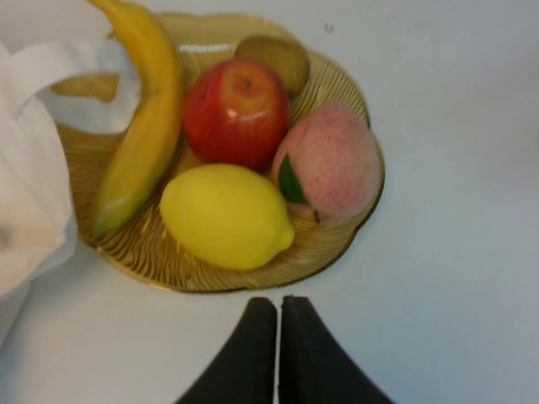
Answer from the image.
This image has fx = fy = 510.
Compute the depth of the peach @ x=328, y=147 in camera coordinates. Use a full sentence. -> Relative to the camera, the peach @ x=328, y=147 sits at a depth of 312 millimeters.
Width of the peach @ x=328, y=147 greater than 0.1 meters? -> No.
